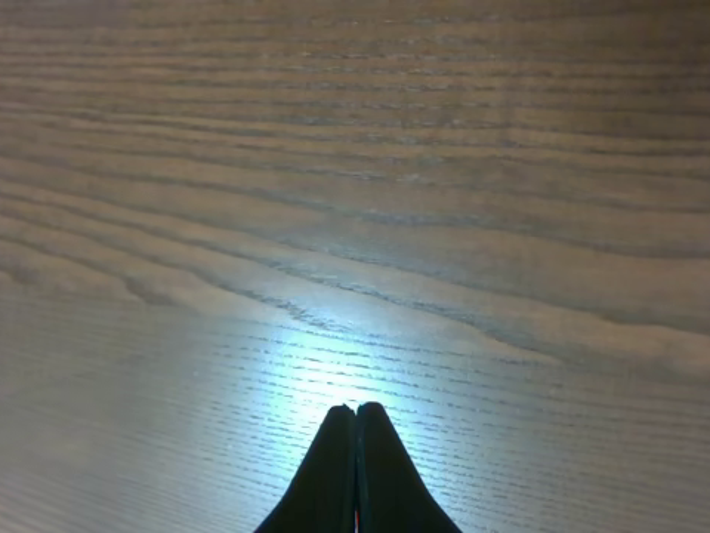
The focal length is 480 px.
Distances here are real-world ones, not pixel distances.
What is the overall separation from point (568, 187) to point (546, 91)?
36 mm

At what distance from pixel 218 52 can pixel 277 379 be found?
0.493 ft

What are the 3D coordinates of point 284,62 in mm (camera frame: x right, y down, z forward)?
(-29, -85, 198)

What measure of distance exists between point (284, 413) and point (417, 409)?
66 millimetres

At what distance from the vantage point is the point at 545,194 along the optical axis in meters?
0.180

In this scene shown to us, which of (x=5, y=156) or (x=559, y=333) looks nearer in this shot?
(x=559, y=333)

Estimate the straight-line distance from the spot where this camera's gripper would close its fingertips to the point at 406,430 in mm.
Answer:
128

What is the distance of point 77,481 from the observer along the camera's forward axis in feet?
0.933

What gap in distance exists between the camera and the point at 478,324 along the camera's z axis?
196mm

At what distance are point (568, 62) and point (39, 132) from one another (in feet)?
0.817

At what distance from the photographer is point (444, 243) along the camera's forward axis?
7.63 inches

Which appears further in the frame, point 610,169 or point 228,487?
point 228,487

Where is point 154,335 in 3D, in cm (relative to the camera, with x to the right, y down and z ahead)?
(-10.3, 3.5, 24.6)

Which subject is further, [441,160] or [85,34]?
[85,34]

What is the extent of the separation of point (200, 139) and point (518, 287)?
0.152 m

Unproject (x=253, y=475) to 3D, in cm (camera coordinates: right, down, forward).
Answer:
(-5.2, 10.7, 24.5)

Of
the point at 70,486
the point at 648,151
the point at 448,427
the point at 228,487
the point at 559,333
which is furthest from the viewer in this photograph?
the point at 70,486

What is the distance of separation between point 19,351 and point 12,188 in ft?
0.313

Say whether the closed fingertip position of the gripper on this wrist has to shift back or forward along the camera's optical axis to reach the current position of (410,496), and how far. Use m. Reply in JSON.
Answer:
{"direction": "back", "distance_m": 0.035}

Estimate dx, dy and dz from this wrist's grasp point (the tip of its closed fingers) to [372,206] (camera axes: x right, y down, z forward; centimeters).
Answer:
(0.8, -5.9, 10.5)

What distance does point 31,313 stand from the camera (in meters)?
0.269

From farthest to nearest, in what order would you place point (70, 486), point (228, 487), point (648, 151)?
point (70, 486), point (228, 487), point (648, 151)

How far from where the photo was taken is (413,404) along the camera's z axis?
211 mm

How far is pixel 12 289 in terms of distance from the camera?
269 mm

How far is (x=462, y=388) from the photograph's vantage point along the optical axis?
20.4 centimetres

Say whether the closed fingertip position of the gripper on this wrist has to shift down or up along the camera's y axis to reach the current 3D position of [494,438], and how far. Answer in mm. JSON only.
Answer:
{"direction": "down", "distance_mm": 39}

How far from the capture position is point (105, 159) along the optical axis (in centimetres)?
23.3
